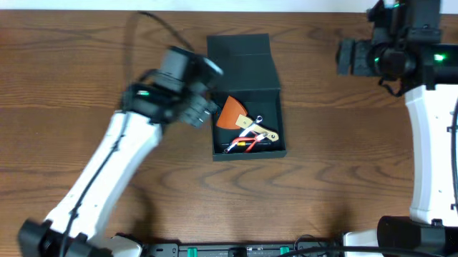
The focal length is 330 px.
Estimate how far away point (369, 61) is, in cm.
58.9
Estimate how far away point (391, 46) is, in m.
0.54
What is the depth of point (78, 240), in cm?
38.6
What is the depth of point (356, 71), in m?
0.61
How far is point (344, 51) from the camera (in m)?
0.62
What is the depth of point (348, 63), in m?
0.62
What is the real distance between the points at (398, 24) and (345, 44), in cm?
12.3
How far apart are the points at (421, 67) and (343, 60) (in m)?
0.21
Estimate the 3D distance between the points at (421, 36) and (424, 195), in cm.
22.8
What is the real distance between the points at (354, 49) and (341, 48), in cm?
2.4
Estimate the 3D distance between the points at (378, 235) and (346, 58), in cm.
32.1
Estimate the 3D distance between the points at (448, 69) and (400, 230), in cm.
22.2
